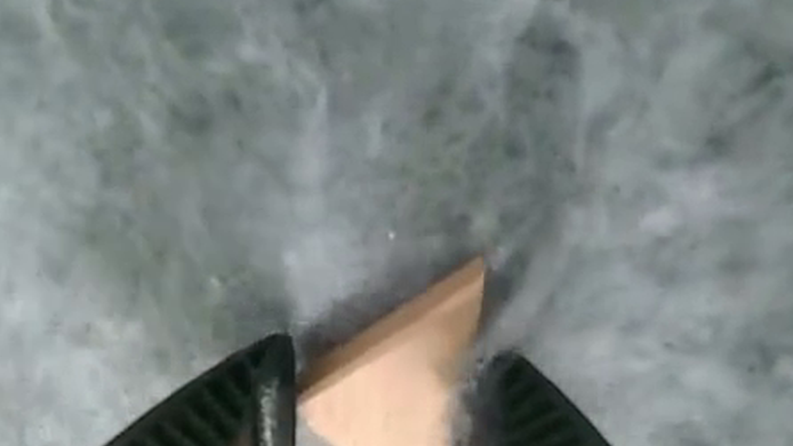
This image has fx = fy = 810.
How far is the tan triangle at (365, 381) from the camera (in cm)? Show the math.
True span ~ 2.1 cm
Edge pixels: (310, 370), (452, 399)
Apparent span = sqrt((452 - 310)**2 + (399 - 370)**2) = 145 px
Distance = focal length * true span / apparent span = 810 * 2.1 / 145 = 11.7 cm
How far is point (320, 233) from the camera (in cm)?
11.5
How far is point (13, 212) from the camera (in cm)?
12.0
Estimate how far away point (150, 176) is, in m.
0.12
